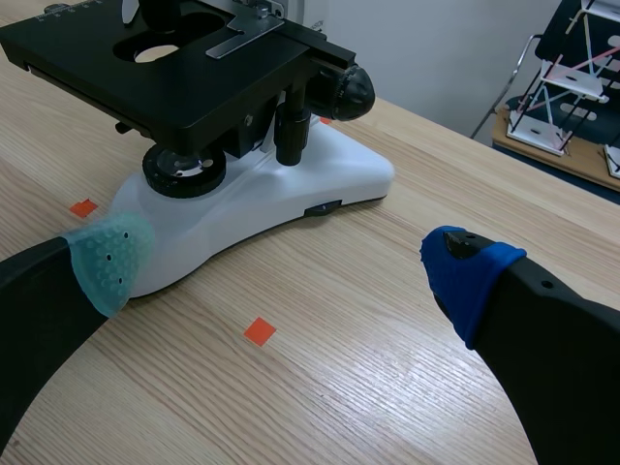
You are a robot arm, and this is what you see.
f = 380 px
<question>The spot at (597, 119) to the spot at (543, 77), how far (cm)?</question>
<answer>22.1 cm.</answer>
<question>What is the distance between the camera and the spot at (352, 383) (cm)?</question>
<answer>29.7 cm.</answer>
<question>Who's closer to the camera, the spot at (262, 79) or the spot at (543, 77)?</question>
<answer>The spot at (262, 79).</answer>
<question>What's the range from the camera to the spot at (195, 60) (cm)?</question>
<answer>21.2 cm.</answer>
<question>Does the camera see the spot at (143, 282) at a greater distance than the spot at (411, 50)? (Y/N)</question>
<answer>N.</answer>
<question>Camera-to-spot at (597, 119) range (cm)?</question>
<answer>112.6 cm.</answer>
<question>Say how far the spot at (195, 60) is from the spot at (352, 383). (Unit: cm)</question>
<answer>25.1 cm.</answer>
